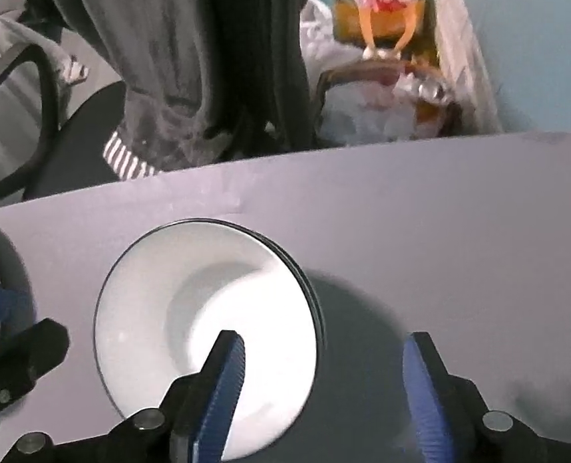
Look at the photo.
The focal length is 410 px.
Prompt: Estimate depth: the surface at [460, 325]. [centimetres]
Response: 21.2 centimetres or so.

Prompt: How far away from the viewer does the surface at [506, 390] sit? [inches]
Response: It's about 7.8 inches away.

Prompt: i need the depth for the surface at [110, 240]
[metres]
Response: I'd say 0.273 metres.

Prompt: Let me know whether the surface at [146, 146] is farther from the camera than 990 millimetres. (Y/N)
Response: N.

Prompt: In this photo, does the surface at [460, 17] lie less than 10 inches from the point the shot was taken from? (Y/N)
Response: N.

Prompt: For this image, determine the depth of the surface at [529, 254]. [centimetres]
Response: Its depth is about 20.9 centimetres.

